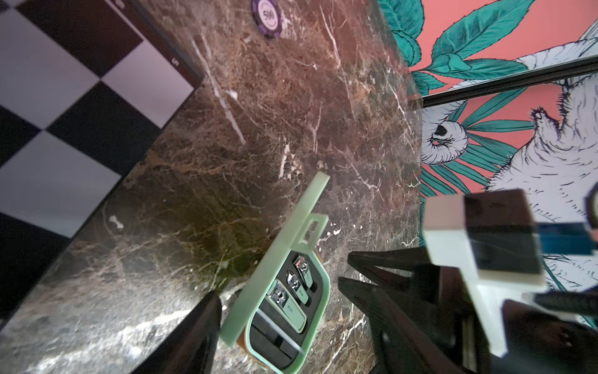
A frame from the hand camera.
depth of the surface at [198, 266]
16.3 cm
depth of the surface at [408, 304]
14.3 cm
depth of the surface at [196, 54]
16.4 cm
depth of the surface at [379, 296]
8.9 cm
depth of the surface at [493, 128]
68.8 cm
